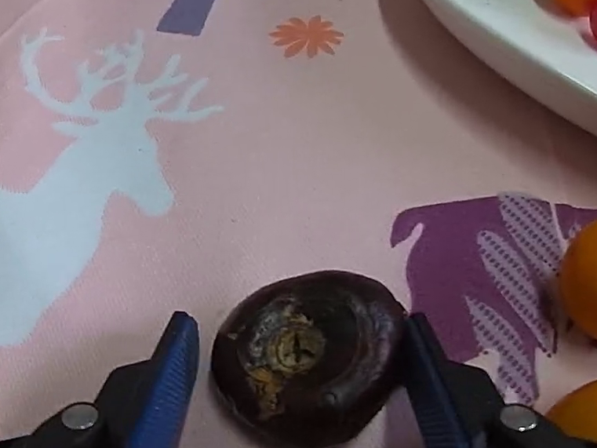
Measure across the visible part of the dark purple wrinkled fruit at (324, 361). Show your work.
Physical span ~ 4.2 cm
Endpoints: (211, 352), (397, 367)
Span in the image = sqrt((397 - 211)**2 + (367 - 352)**2) = 187 px
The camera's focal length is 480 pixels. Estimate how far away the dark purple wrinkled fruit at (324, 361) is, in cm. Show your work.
Distance = focal length * physical span / span in the image = 480 * 4.2 / 187 = 10.8 cm
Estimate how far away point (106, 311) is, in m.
0.124
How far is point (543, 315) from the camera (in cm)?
12.8
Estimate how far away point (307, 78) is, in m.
0.190
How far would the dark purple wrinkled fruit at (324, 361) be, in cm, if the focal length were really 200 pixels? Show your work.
Distance = focal length * physical span / span in the image = 200 * 4.2 / 187 = 4.5 cm
